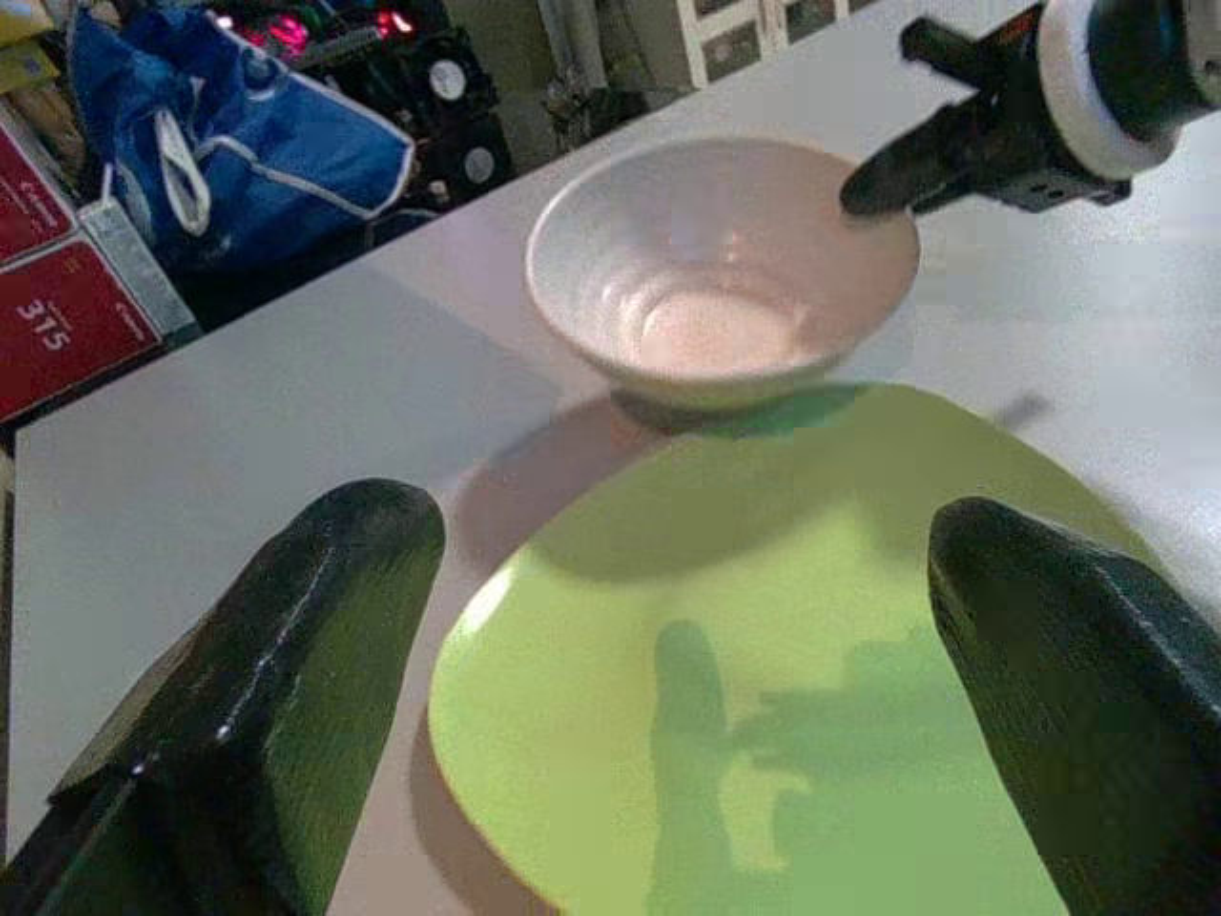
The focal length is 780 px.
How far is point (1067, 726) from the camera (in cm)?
7.3
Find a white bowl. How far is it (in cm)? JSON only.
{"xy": [706, 268], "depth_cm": 39.7}
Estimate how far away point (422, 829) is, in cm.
23.3
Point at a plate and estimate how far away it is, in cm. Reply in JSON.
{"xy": [697, 707], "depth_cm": 24.0}
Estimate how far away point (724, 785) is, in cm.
21.8
